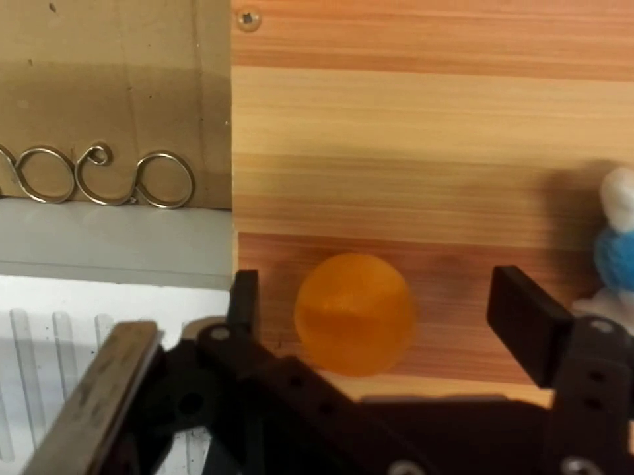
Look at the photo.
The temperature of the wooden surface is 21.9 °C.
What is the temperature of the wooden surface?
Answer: The wooden surface is at 21.9 °C.
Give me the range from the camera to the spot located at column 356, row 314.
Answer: ~19 centimeters
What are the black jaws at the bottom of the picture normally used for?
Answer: Gripping and picking up objects
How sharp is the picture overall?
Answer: The picture is somewhat soft, without much crisp fine detail.
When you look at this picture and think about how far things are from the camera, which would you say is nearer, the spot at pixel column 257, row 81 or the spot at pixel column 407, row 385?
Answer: The spot at pixel column 257, row 81
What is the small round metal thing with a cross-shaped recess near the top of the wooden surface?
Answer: It is a screw head.
